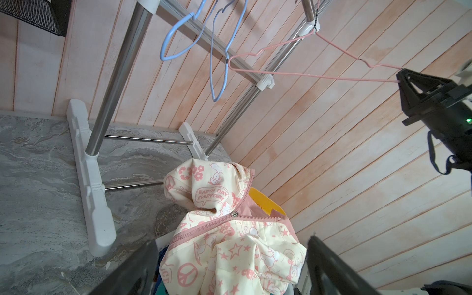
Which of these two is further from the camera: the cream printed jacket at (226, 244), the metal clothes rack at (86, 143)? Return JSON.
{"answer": "metal clothes rack"}

